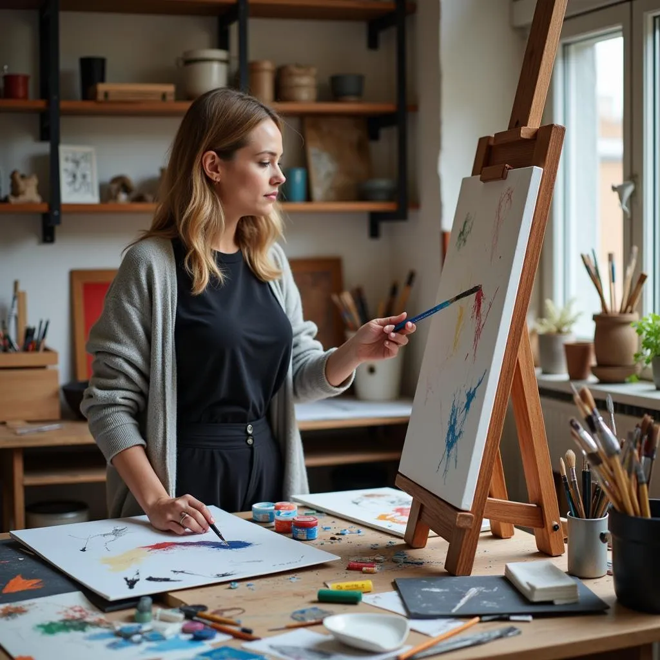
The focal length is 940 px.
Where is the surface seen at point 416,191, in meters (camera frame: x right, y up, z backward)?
(0.34, 0.54, -3.67)

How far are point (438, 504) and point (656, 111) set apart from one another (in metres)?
1.82

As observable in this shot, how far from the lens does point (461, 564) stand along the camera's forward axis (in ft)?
4.99

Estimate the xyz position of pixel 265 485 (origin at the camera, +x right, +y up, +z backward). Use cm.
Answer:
(-15, -36, -222)

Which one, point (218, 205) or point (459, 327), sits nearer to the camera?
point (459, 327)

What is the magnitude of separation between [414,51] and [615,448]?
2570 millimetres

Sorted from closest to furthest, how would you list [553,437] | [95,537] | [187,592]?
[187,592] → [95,537] → [553,437]

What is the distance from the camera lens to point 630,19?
9.59 feet

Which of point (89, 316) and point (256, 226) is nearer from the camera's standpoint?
point (256, 226)

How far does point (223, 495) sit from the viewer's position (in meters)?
2.17

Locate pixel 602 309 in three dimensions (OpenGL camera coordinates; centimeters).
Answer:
(84, 6, -291)

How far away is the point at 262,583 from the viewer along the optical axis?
150 cm

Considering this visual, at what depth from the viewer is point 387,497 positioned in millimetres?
2104

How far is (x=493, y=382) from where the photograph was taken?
151cm

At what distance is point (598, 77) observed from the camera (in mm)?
3219

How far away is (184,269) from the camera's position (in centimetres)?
208

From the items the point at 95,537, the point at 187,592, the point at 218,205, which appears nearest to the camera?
the point at 187,592

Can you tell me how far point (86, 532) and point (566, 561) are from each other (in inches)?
34.6

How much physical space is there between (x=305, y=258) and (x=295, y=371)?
5.14 feet

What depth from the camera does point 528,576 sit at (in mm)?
1447

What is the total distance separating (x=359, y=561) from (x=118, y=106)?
2.15 meters

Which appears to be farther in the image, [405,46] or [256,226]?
[405,46]

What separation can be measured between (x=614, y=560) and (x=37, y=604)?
87 cm
